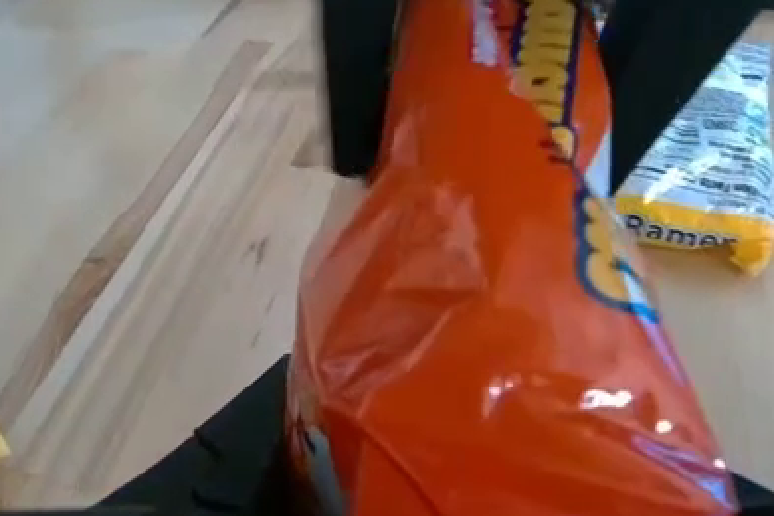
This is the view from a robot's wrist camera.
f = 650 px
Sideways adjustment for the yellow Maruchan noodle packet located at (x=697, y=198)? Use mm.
112 to the right
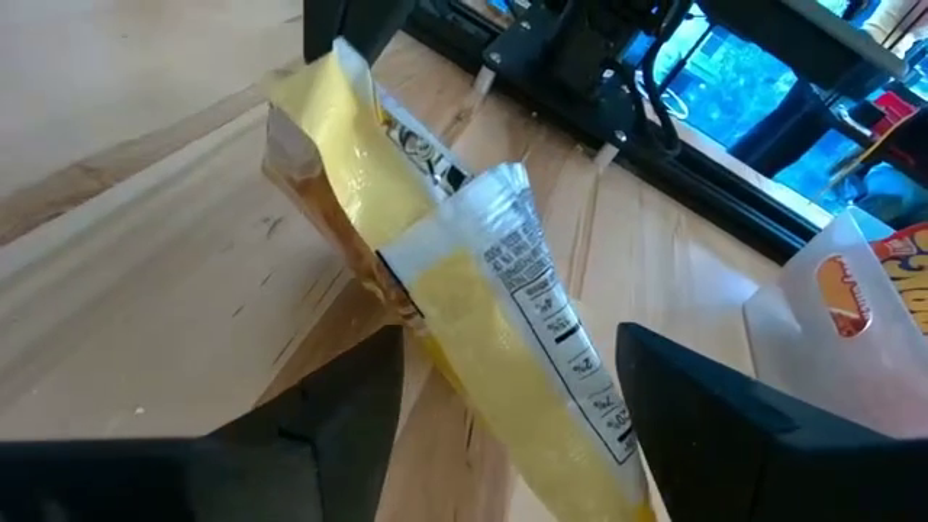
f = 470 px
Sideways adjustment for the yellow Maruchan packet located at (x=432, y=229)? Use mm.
17 to the left
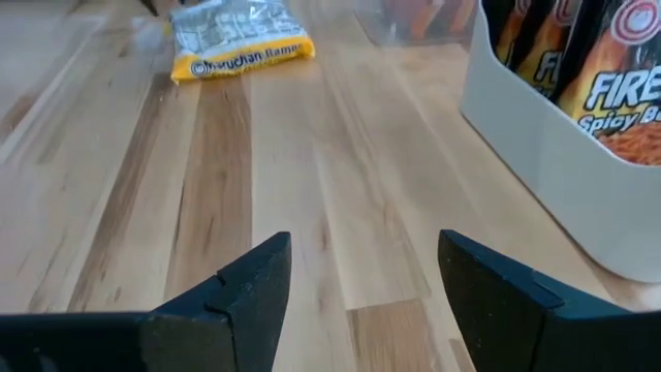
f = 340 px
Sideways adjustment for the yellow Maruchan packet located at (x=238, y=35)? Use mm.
106 to the left
